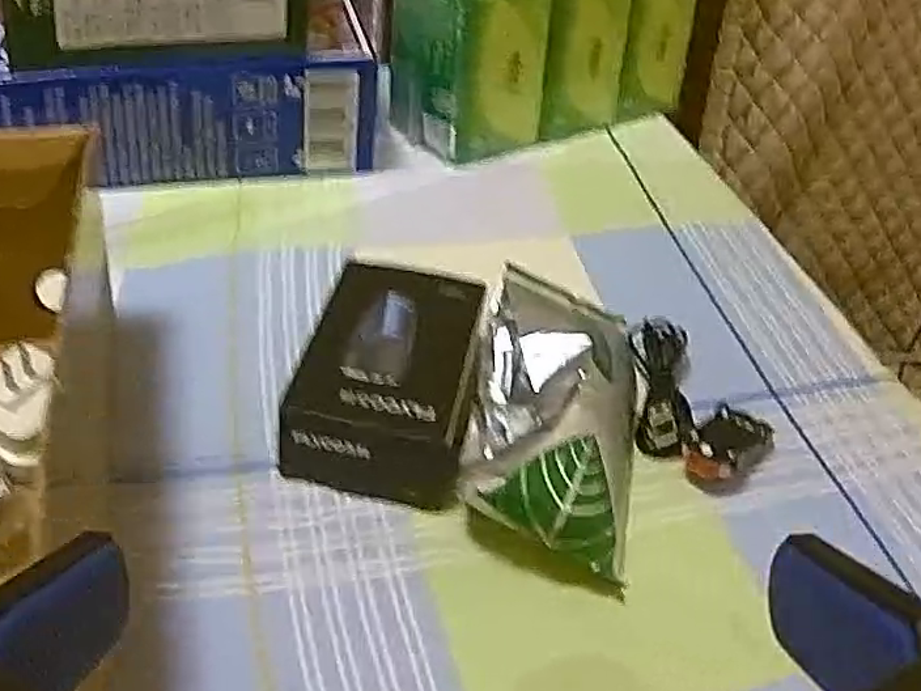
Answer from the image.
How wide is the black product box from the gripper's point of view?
8.1 cm.

